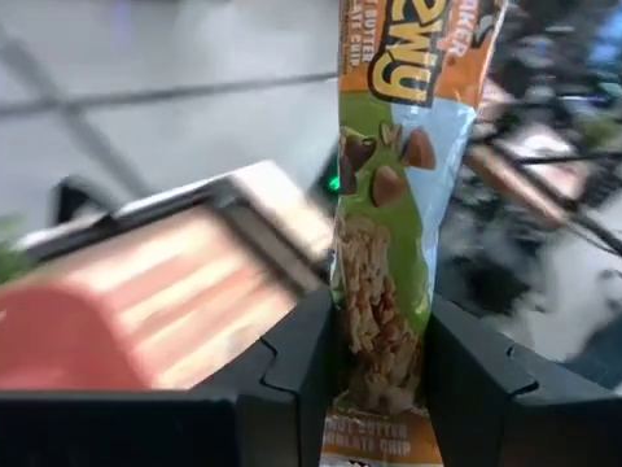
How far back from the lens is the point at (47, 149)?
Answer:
I'd estimate 177.7 centimetres.
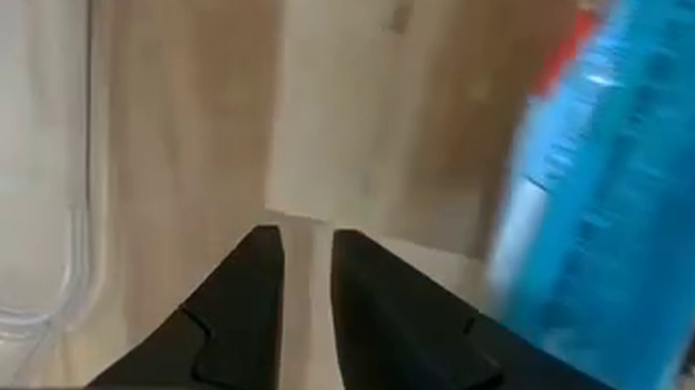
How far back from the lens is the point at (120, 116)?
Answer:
I'd estimate 12.7 centimetres.
